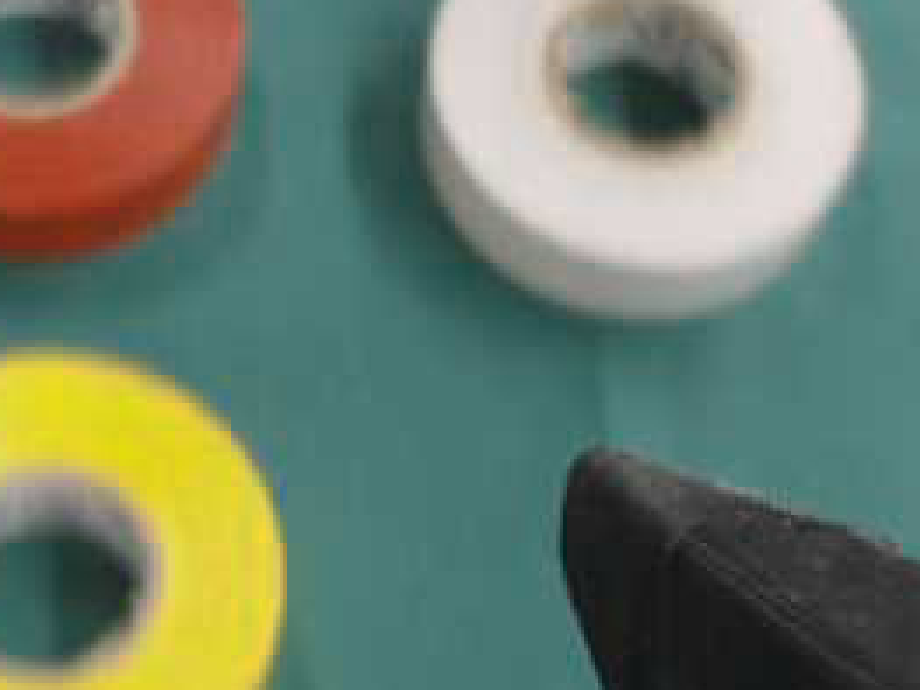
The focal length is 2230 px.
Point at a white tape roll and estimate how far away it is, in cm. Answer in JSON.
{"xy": [631, 222], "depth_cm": 37.7}
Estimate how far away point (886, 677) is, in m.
0.110
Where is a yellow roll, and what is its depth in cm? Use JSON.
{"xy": [29, 439], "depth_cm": 35.8}
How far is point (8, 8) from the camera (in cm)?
41.0
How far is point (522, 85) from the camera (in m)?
0.388
